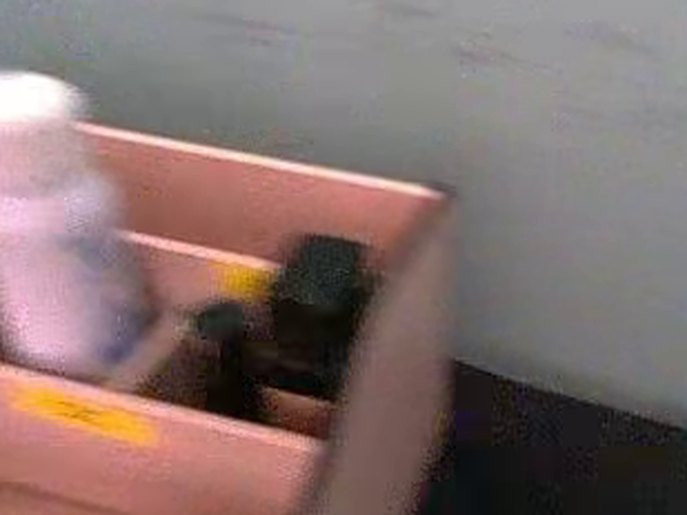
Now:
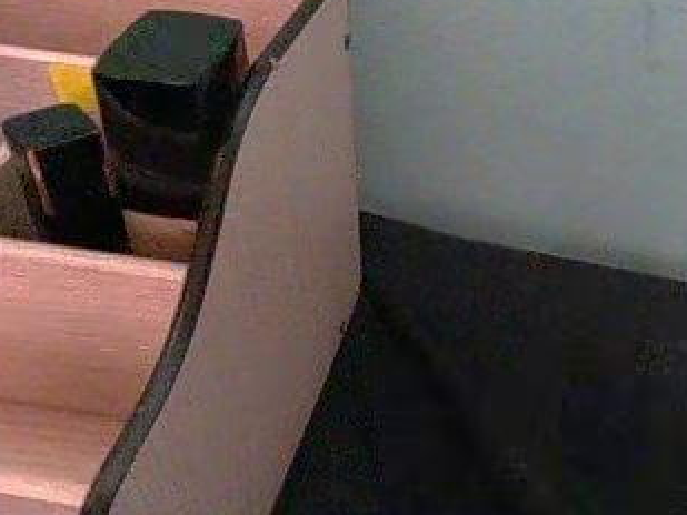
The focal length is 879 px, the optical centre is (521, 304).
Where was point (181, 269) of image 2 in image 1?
[318, 444]
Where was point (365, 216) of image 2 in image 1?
[456, 371]
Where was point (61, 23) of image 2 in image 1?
[221, 212]
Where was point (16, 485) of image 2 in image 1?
out of view
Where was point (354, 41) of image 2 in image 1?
[452, 221]
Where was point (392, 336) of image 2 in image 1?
[468, 479]
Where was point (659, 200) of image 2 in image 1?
out of view
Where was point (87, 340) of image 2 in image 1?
[232, 487]
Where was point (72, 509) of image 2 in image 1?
out of view
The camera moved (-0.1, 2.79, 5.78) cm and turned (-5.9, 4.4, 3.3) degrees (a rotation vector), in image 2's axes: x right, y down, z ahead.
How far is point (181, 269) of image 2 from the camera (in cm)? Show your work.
Match in image 1: (318, 444)
Lens distortion: small
Corrected for the turn = (318, 444) rotated by (5.9, -4.4, -3.3) degrees = (254, 368)
Shift in y = 368 - 269 = 99 px
Pixels from centre = 368 - 304 = 64 px
Depth = (focal length · move down - pixels from centre · move ahead) / shift = (879 · 2.79 - 64 · 5.78) / 99 = (2452.41 - 369.92) / 99 = 2082.49 / 99 = 21.0 cm
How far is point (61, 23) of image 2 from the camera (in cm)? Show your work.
Match in image 1: (221, 212)
Lens distortion: small
Corrected for the turn = (221, 212) rotated by (5.9, -4.4, -3.3) degrees = (130, 135)
Shift in y = 135 - 23 = 112 px
Pixels from centre = 135 - 304 = -169 px
Depth = (focal length · move down - pixels from centre · move ahead) / shift = (879 · 2.79 - (-169) · 5.78) / 112 = (2452.41 - (-976.82)) / 112 = 3429.23 / 112 = 30.6 cm
